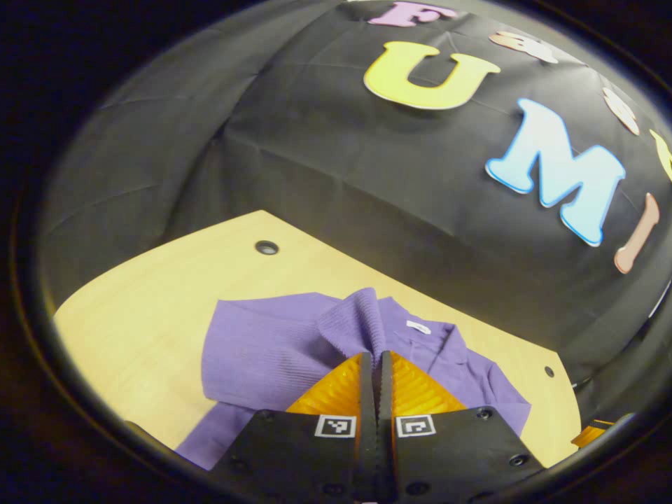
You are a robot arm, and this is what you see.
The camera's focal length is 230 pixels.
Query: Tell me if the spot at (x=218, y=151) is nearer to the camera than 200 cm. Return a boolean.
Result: True
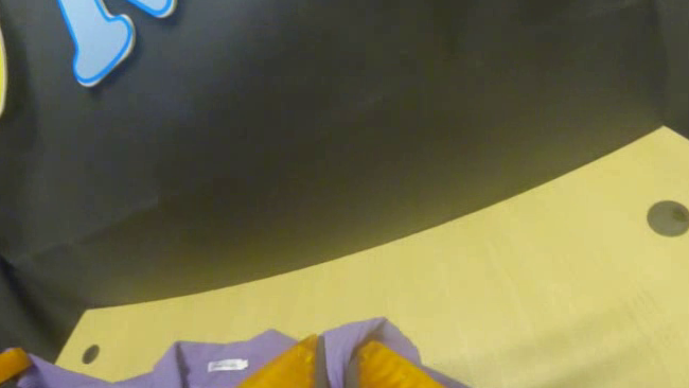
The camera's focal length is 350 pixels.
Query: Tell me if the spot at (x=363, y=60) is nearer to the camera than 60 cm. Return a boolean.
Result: True
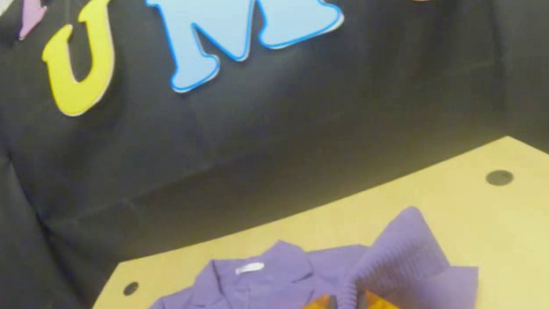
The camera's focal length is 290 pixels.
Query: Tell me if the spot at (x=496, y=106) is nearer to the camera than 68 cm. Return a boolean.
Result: True
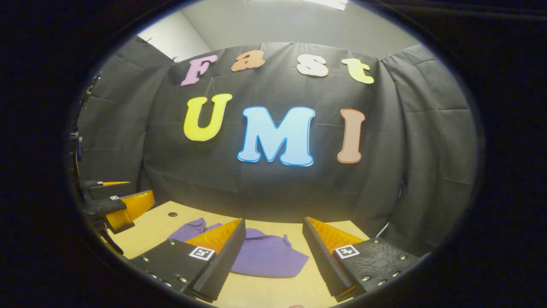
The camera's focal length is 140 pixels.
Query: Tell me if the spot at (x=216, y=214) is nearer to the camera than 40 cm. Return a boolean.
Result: False
